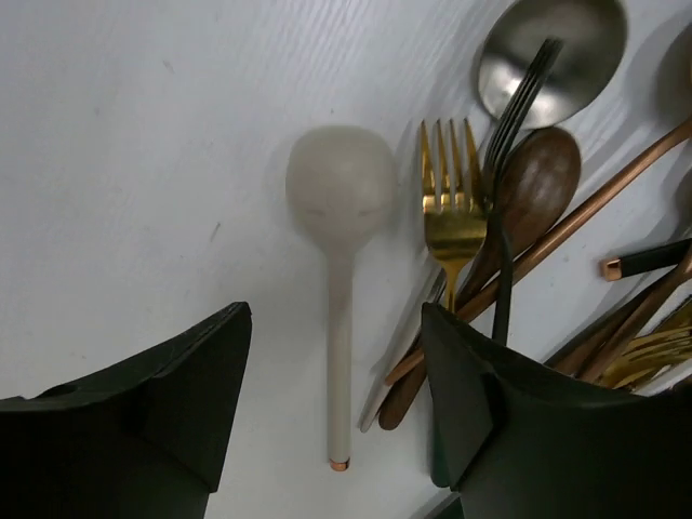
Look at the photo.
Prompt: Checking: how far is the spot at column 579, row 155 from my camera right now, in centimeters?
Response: 16.7 cm

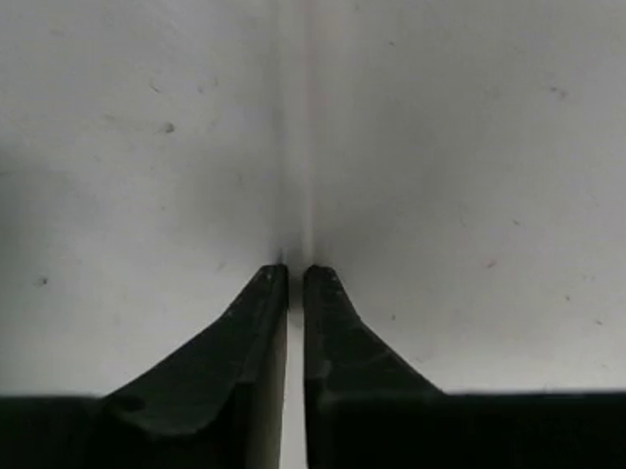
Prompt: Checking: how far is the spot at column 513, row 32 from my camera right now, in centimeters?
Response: 10.8 cm

